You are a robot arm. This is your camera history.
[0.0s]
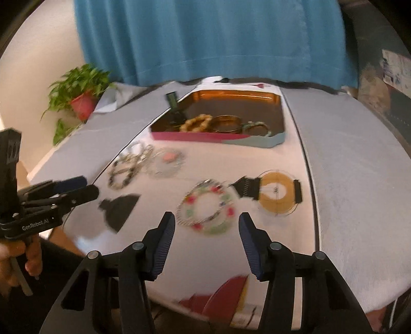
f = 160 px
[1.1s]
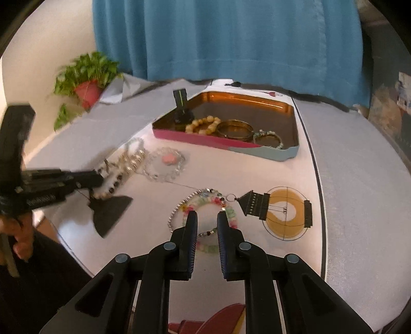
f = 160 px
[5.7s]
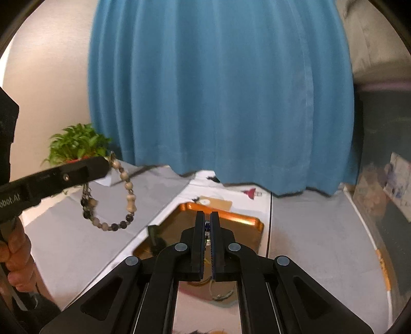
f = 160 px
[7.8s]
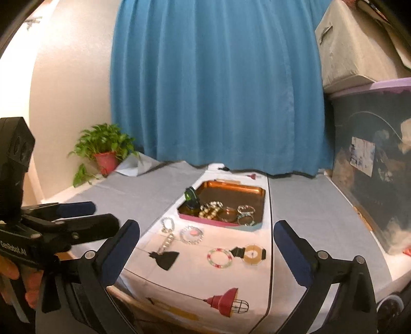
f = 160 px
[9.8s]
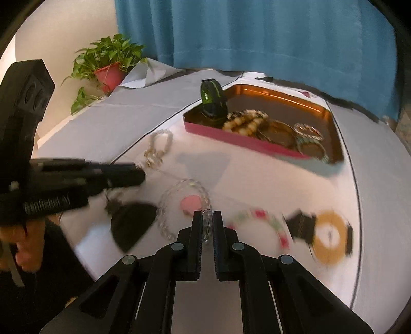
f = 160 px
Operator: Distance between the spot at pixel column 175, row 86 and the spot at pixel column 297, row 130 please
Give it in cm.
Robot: 41.6 cm.
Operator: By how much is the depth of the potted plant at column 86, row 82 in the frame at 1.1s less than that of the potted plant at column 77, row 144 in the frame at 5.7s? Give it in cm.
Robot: 8.1 cm.
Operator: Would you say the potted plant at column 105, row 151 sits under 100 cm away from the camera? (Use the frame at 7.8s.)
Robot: Yes.
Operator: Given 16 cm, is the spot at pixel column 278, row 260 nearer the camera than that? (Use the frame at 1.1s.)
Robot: Yes.
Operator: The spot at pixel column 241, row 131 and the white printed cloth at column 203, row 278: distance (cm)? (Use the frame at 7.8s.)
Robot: 61.5 cm.
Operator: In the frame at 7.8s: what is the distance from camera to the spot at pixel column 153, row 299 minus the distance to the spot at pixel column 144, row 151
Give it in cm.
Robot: -63.9 cm.
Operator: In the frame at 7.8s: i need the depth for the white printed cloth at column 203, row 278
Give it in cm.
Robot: 25.6 cm.
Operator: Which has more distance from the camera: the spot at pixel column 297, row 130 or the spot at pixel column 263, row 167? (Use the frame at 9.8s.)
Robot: The spot at pixel column 297, row 130.
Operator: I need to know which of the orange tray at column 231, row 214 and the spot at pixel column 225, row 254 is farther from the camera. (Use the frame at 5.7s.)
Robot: The orange tray at column 231, row 214.
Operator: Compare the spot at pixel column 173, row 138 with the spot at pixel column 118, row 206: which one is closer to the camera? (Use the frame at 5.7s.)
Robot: The spot at pixel column 118, row 206.
